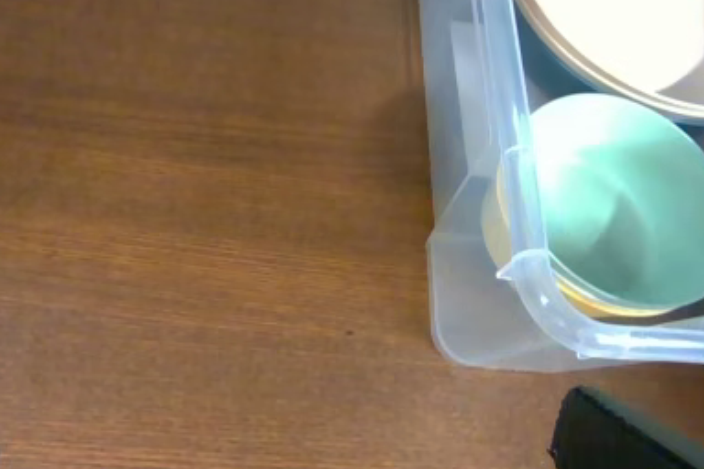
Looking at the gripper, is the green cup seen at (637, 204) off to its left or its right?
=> Right
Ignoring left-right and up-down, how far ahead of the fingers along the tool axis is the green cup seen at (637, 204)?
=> 247 mm
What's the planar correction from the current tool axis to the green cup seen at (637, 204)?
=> 213 mm to the right and 78 mm down
